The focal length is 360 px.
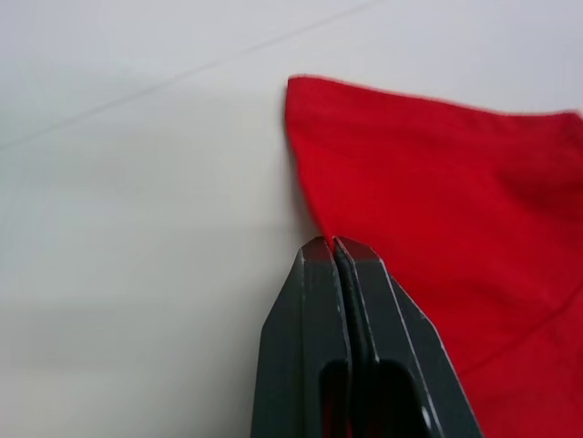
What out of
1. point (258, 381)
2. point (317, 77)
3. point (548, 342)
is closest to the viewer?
point (258, 381)

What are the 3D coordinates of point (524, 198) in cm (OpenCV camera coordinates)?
(8.2, -0.7, 12.5)

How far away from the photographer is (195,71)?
5.79 inches

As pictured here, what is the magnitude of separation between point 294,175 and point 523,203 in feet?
0.264

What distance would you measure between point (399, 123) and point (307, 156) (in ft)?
0.121

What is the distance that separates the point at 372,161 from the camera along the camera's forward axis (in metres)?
0.122

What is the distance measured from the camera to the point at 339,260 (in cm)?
7.6

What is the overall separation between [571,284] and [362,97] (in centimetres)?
9.0

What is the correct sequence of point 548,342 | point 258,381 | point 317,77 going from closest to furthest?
point 258,381 → point 548,342 → point 317,77

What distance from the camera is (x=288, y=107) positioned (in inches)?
5.17

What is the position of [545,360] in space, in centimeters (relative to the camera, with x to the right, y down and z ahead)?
(6.7, 3.8, 9.3)

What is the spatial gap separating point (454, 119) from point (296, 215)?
72mm

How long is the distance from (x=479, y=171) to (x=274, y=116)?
3.01 inches

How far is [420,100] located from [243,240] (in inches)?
3.29

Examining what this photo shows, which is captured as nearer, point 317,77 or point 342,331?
point 342,331

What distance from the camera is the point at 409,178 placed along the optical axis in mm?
121

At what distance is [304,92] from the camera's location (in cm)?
13.1

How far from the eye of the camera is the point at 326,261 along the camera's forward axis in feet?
0.238

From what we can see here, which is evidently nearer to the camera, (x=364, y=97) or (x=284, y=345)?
(x=284, y=345)

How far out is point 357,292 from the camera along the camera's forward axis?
0.066m

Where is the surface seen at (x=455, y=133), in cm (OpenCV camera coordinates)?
(6.0, -3.1, 13.1)

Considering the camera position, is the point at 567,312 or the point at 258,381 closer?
the point at 258,381

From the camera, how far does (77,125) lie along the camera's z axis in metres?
0.131
